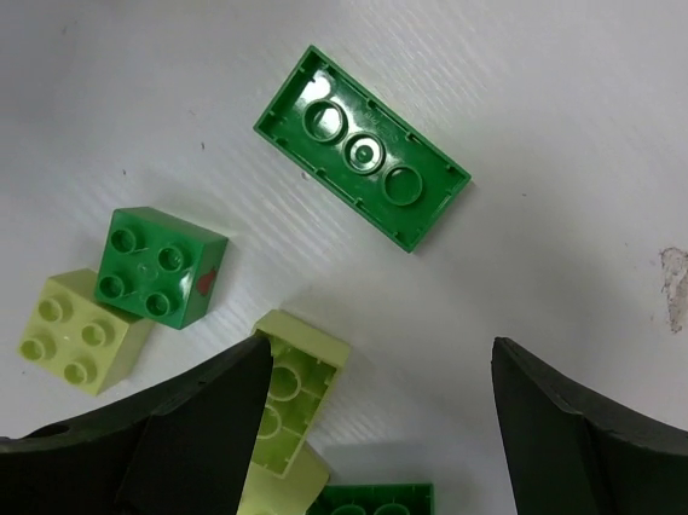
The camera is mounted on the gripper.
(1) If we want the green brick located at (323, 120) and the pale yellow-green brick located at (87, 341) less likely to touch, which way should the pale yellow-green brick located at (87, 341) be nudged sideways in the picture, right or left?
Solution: Left
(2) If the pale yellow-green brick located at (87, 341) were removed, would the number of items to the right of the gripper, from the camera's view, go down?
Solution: No
